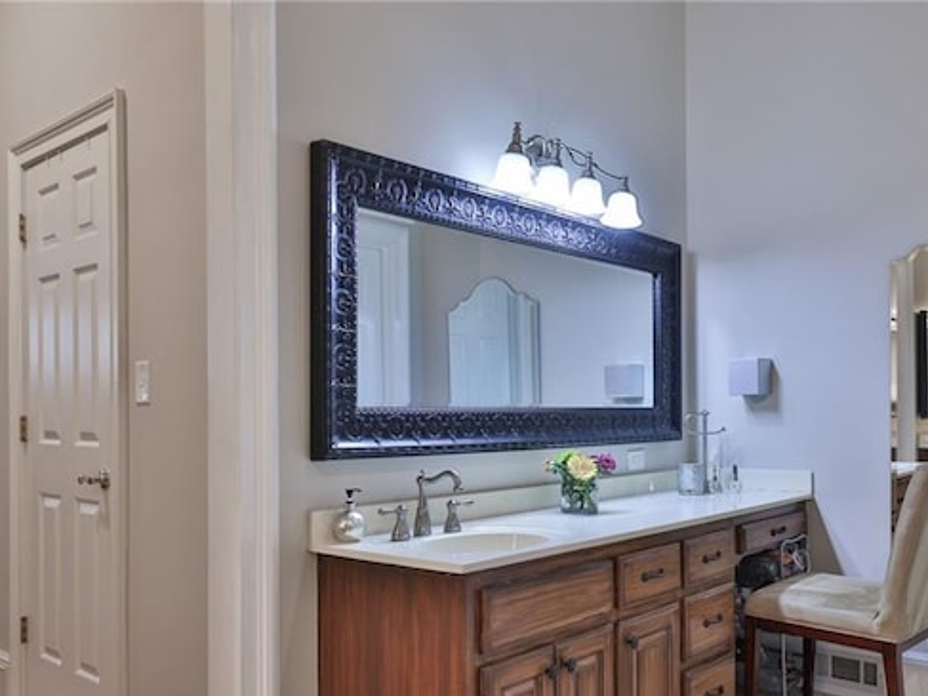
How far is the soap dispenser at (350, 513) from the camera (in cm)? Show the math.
Opposite edges: (349, 488), (349, 542)
True size ~ 14.0 cm
Size in pixels = 542 - 488 = 54 px
Focal length ~ 820 px
Distance = focal length * true size / size in pixels = 820 * 14.0 / 54 = 212.6 cm
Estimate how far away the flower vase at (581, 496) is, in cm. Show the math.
Opposite edges: (560, 499), (597, 499)
True size ~ 11.8 cm
Size in pixels = 597 - 560 = 37 px
Distance = focal length * true size / size in pixels = 820 * 11.8 / 37 = 261.5 cm
